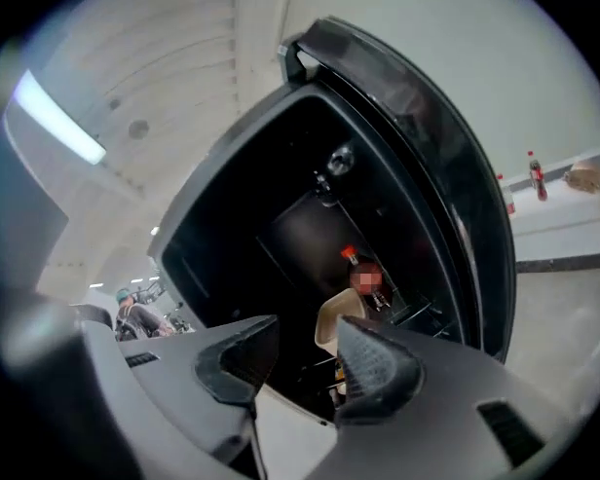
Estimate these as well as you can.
> Work out how far the surface at 378,153 is from the camera's viewpoint. I need it in millimetres.
120
> What distance is the surface at 311,265 from the camera at, in millimetres?
498
> Is the small red cap seen at 350,254 less than 410 mm from the camera? (yes/no)
yes
> Find the distance between the surface at 371,196 and the camera. I need it in millimetres.
203
> what depth is the surface at 244,137 at
I need it in millimetres.
142
